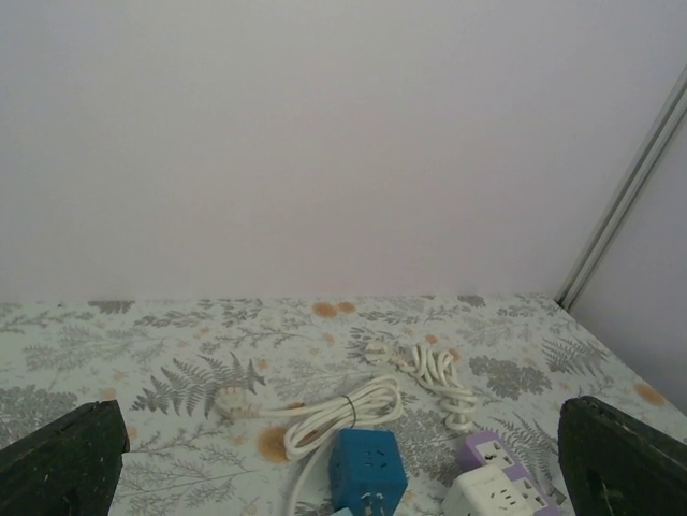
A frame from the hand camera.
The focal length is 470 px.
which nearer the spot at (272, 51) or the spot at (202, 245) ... The spot at (272, 51).
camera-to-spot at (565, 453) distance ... 9.3 cm.
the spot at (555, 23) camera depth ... 63.4 cm.
